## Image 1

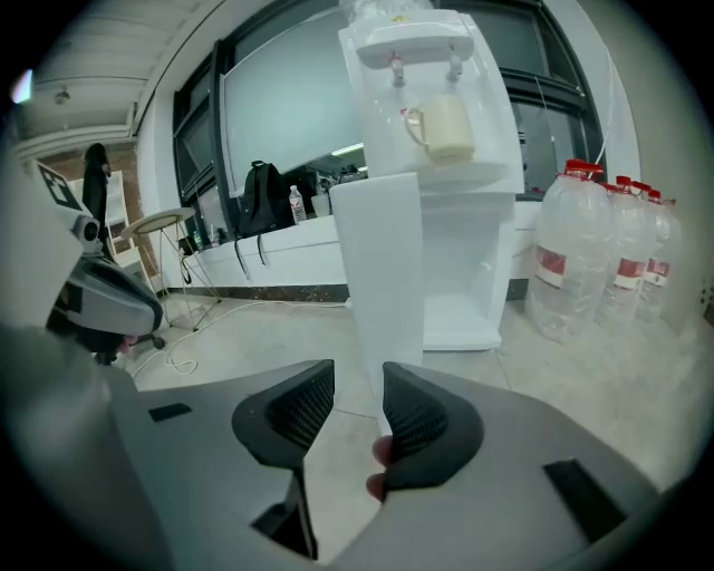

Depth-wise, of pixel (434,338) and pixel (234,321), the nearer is pixel (434,338).
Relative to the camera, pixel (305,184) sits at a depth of 1013 mm.
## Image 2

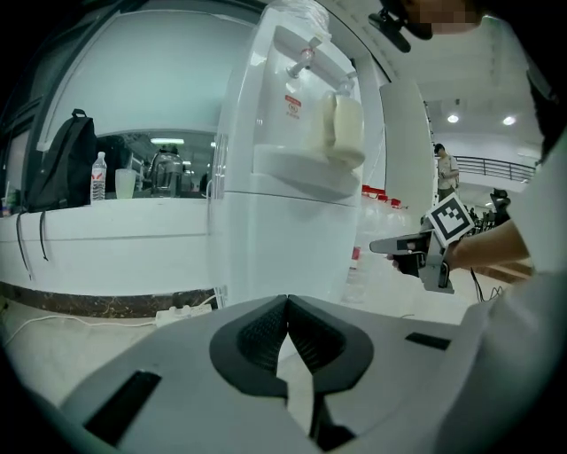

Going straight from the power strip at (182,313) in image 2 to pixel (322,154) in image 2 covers 543 mm.
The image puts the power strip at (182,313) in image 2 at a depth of 315 mm.
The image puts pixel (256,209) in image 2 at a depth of 153 mm.
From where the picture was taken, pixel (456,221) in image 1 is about 288 mm away.
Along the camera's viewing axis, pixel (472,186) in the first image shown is 241 mm out.
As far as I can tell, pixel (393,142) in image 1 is 269 mm from the camera.
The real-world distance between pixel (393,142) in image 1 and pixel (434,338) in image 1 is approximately 468 mm.
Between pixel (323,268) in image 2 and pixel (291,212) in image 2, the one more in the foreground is pixel (291,212) in image 2.
